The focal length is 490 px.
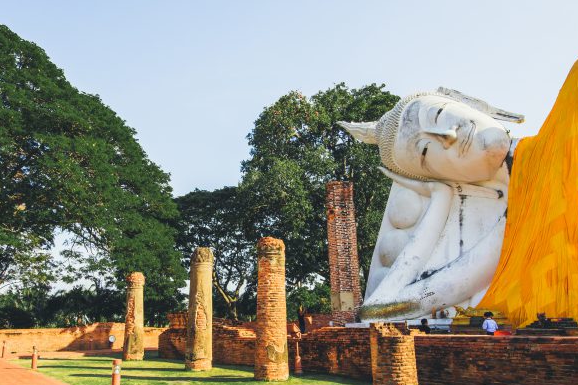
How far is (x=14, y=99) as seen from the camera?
854 inches

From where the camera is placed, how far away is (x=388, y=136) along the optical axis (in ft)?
62.2

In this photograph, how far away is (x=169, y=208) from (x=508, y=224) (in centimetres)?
1874

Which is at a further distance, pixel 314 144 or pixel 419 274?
pixel 314 144

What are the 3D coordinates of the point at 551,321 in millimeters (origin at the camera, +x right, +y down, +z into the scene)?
(5706, 2853, 11005)

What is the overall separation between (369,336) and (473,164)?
857cm

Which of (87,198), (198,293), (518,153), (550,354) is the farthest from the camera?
(87,198)

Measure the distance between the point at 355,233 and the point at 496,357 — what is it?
1419 centimetres

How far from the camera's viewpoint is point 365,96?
1287 inches

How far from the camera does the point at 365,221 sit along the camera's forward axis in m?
29.0

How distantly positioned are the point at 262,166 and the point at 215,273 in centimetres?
828

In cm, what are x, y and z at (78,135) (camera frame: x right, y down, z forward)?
(-1056, -281, 2415)

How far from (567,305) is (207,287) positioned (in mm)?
9214

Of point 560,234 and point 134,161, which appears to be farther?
point 134,161

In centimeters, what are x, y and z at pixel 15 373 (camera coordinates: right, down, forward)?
(-744, 492, 1252)

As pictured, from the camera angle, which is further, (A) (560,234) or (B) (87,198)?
(B) (87,198)

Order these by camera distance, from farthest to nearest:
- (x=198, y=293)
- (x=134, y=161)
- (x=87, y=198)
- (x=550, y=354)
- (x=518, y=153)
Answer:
1. (x=134, y=161)
2. (x=87, y=198)
3. (x=518, y=153)
4. (x=198, y=293)
5. (x=550, y=354)

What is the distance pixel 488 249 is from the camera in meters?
16.0

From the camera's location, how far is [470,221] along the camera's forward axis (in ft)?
57.0

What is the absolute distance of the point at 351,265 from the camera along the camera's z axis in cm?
2212

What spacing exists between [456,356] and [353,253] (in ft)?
43.0

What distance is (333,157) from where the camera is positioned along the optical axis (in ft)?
102

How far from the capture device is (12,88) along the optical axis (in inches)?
865
